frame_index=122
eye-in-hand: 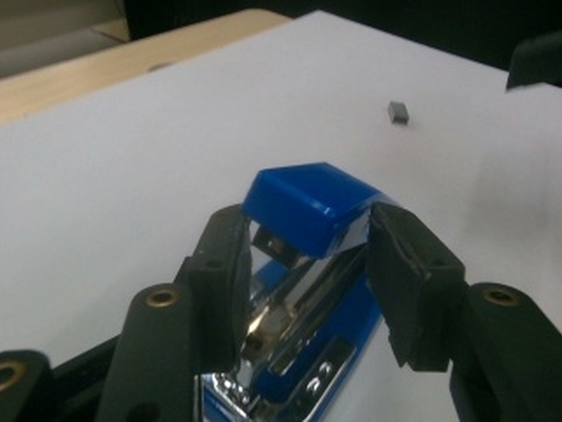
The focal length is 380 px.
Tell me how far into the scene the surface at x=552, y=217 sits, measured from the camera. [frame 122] 24.8 centimeters
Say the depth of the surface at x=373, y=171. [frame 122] 26.1 centimeters
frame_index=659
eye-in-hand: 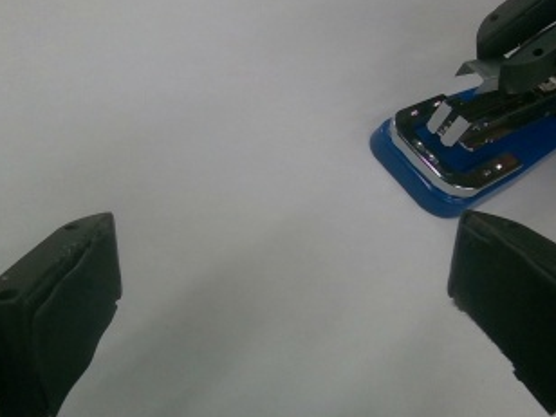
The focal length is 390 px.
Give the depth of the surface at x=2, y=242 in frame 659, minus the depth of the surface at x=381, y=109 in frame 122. -19.1 centimeters
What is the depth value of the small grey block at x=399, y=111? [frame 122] 31.6 centimeters
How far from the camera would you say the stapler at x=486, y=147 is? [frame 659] 19.2 centimeters
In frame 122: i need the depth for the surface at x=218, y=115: 28.7 centimeters
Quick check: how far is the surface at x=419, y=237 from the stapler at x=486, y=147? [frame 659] 5.7 centimeters
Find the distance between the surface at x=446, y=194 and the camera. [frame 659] 18.1 centimeters
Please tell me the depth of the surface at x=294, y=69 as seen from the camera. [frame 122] 36.6 centimeters
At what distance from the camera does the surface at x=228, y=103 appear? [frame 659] 20.1 centimeters
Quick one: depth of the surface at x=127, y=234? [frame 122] 19.2 centimeters
